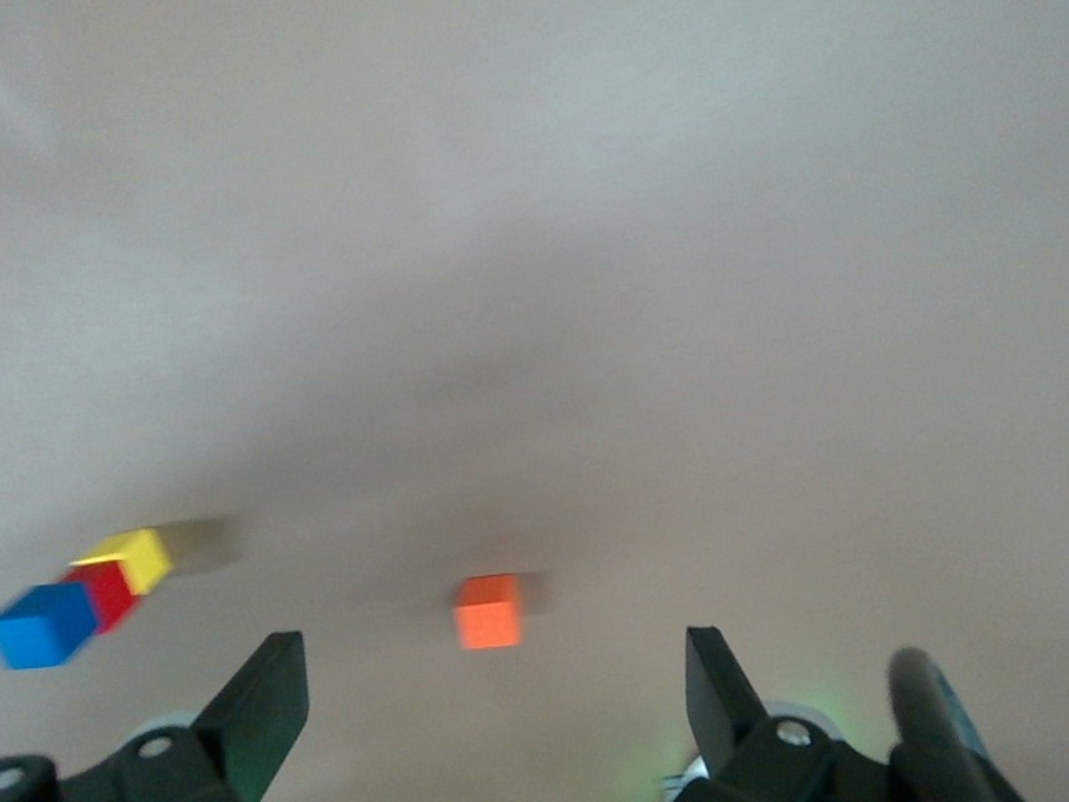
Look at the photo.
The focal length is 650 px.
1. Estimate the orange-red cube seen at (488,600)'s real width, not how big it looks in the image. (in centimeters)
I'd put it at 6.3 centimetres.
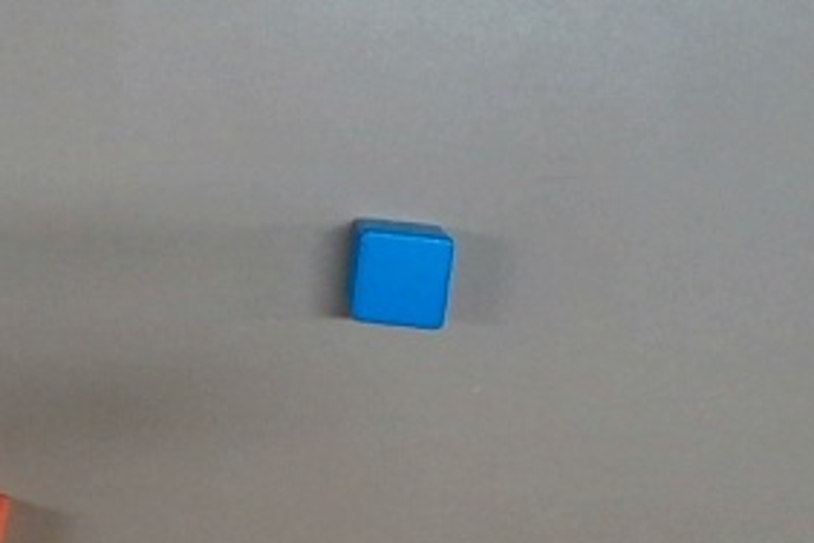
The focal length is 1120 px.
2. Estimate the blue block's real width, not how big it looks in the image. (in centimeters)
I'd put it at 5.5 centimetres.
